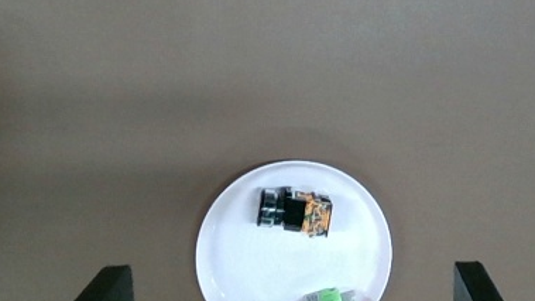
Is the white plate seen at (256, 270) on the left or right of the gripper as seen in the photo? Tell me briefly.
Left, I think.
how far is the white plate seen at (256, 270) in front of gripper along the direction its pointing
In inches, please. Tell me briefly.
Close to 13.5 inches.
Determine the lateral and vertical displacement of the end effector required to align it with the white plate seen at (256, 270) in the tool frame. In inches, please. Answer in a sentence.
The gripper should go 2.2 inches left and 6.6 inches down.
